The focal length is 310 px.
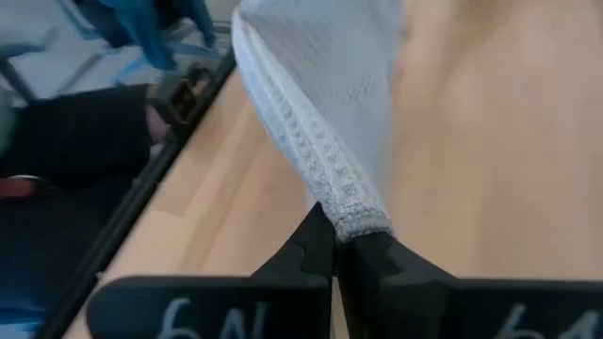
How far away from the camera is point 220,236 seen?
30.0 centimetres

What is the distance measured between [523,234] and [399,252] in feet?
0.855

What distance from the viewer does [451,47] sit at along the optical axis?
40.7 centimetres

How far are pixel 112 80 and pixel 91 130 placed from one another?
1.541m

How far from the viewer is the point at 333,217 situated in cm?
9.1

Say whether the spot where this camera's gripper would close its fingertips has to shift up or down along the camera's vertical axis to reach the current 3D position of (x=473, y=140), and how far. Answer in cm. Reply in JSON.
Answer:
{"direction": "up", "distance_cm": 4.9}

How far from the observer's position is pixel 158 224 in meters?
0.317

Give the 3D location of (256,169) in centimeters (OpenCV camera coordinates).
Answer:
(-4.9, 0.0, 33.8)

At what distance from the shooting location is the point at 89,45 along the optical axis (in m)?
2.179

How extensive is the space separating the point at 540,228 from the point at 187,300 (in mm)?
322

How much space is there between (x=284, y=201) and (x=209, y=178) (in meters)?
0.092

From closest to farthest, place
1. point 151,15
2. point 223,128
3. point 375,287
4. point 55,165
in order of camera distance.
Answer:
point 375,287
point 223,128
point 55,165
point 151,15

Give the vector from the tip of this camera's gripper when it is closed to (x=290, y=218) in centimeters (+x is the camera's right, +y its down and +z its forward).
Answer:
(-2.1, 3.0, 19.2)

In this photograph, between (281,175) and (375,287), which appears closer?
(375,287)

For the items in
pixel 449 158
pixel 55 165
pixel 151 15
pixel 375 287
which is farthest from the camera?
pixel 151 15

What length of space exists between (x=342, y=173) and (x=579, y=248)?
275 millimetres

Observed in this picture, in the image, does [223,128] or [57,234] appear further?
[57,234]

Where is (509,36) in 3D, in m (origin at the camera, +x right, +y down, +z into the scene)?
(0.277, -0.178, 0.405)

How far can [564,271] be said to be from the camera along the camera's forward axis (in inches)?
9.64

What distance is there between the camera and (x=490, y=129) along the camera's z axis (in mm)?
329

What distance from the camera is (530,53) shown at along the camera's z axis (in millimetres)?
383

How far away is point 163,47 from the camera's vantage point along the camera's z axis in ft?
4.591

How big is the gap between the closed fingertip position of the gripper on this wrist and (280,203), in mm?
206

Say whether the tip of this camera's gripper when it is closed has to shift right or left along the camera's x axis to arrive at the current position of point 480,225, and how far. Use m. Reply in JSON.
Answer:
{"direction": "right", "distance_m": 0.151}

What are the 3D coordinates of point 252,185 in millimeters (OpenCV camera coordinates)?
(-53, 17, 328)

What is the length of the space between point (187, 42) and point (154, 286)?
5.837 ft
